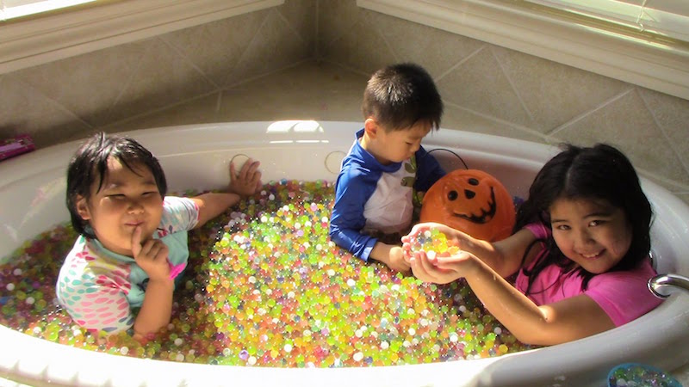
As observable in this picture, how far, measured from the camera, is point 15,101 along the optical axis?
1.51 m

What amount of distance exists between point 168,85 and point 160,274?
2.87ft

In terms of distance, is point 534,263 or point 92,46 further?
point 92,46

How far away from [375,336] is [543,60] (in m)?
0.96

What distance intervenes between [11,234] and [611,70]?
1.51 m

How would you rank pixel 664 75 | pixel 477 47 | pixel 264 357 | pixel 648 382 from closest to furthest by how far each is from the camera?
pixel 648 382
pixel 264 357
pixel 664 75
pixel 477 47

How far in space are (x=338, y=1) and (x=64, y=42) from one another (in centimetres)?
95

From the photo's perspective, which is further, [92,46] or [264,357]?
[92,46]

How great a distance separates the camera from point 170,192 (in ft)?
5.16

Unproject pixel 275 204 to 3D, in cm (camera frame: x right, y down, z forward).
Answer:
(-18, 3, 159)

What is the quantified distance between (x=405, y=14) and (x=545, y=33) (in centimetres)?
48

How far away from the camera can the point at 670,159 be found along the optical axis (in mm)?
1603

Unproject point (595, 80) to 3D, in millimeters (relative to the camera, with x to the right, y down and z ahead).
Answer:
(673, -304, 1638)

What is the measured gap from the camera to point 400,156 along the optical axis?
4.48ft

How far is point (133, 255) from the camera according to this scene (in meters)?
1.19

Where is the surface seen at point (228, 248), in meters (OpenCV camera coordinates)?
(-0.27, 0.13, 1.45)

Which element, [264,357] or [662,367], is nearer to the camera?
[662,367]

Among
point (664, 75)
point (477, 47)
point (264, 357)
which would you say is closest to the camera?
point (264, 357)

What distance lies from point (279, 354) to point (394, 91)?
592 millimetres

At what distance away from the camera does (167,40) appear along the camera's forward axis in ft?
5.84

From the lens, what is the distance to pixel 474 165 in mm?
1550

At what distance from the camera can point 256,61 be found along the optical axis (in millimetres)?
2082

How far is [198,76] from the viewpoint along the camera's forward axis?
6.32 ft
